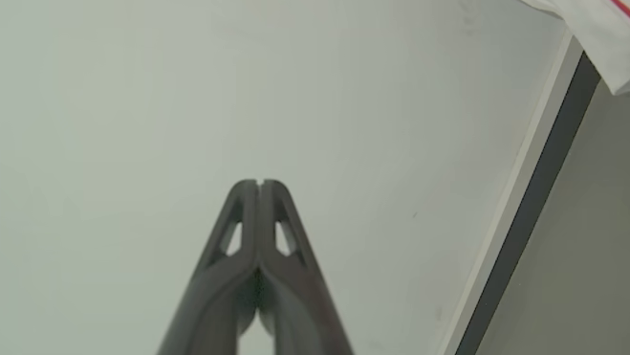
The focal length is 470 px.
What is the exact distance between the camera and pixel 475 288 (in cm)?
78.6

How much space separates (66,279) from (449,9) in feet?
2.14

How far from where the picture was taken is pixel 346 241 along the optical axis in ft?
2.32

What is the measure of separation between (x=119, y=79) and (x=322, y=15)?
0.26 m

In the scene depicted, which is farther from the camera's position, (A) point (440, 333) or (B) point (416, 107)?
(A) point (440, 333)

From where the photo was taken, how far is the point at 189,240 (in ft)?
2.18

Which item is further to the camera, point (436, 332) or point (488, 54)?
point (436, 332)

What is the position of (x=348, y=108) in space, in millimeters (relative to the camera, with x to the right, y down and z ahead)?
(40, -89, 605)

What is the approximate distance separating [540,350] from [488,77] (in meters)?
0.42

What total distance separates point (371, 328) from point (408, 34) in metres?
0.49

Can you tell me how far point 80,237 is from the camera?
638 millimetres

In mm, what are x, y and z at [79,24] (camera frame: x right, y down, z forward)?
(-273, -177, 503)

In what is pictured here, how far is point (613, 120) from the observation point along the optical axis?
63.9 cm

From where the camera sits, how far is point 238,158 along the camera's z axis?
61.6 centimetres

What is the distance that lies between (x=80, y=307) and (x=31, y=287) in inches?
3.18

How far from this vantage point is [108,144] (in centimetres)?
57.9

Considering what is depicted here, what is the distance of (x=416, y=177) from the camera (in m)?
0.67

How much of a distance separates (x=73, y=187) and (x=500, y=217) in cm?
61.8

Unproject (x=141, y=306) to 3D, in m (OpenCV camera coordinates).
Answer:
(-0.278, 0.205, 0.714)

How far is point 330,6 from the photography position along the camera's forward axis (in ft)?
1.77

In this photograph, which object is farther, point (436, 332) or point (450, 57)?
point (436, 332)

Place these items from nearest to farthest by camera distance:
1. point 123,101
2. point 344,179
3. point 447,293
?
point 123,101
point 344,179
point 447,293

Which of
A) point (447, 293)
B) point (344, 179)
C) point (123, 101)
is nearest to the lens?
point (123, 101)
